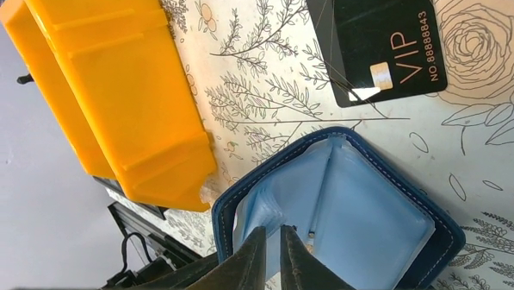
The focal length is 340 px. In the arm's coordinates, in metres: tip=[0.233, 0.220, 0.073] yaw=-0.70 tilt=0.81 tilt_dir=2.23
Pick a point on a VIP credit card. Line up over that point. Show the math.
VIP credit card: pixel (374, 23)
Spot straight below the gripper: (340, 184)
Error right in the image ≈ -0.003 m
Error up in the image ≈ 0.075 m
Image right, in the arm's axes = (cos(yaw), sin(yaw)) = (cos(-0.70), sin(-0.70)) = (0.765, -0.644)
Image up, in the arm's axes = (-sin(yaw), cos(yaw)) = (0.644, 0.765)
Move = error right × image right + error up × image up = -0.003 × (0.765, -0.644) + 0.075 × (0.644, 0.765) = (0.046, 0.059) m
New position = tip + move = (0.233, 0.220) + (0.046, 0.059) = (0.279, 0.279) m
Length of the move = √(0.046² + 0.059²) = 0.075 m
Lined up before the move (within 0.02 m)? 0.075 ≥ 0.02, so no
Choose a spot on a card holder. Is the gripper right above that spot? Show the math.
Card holder: pixel (375, 230)
Spot straight below the gripper: (340, 184)
Error right in the image ≈ 0.026 m
Error up in the image ≈ -0.015 m
Image right, in the arm's axes = (cos(yaw), sin(yaw)) = (cos(-0.70), sin(-0.70)) = (0.765, -0.644)
Image up, in the arm's axes = (-sin(yaw), cos(yaw)) = (0.644, 0.765)
Move = error right × image right + error up × image up = 0.026 × (0.765, -0.644) + (-0.015) × (0.644, 0.765) = (0.010, -0.028) m
New position = tip + move = (0.233, 0.220) + (0.010, -0.028) = (0.243, 0.192) m
Length of the move = √(0.010² + (-0.028)²) = 0.030 m
Lined up (within 0.02 m)? 0.030 ≥ 0.02, so no
